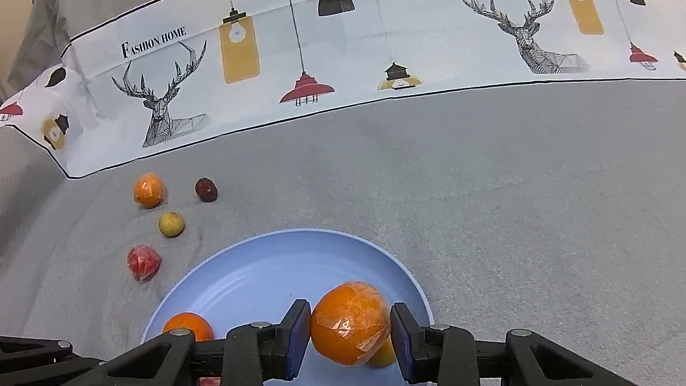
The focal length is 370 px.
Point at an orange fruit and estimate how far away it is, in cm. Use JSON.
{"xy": [350, 321], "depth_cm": 13.5}
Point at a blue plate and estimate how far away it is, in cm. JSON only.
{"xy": [254, 279], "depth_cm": 27.8}
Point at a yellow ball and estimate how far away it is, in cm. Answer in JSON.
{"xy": [172, 223], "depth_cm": 34.3}
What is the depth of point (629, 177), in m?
0.289
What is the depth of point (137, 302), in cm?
28.7
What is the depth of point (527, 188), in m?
0.307
